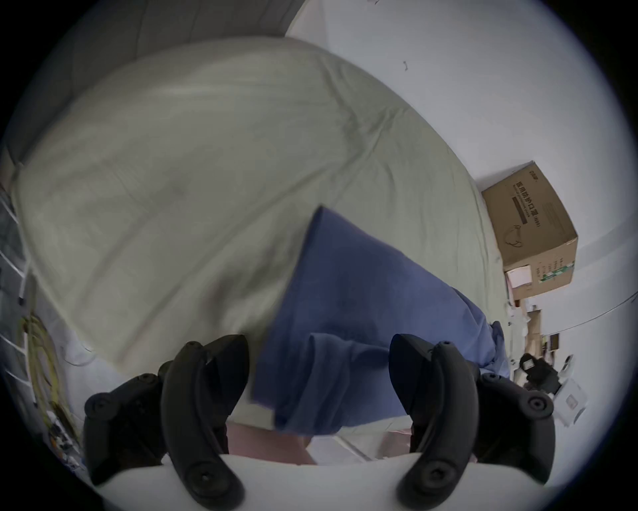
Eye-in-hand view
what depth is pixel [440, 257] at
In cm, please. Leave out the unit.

22.9

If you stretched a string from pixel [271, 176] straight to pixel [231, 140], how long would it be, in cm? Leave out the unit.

4.9

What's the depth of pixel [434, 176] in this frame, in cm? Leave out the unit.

32.4

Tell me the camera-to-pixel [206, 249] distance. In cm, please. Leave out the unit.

9.3

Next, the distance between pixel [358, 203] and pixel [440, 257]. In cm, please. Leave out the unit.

15.4

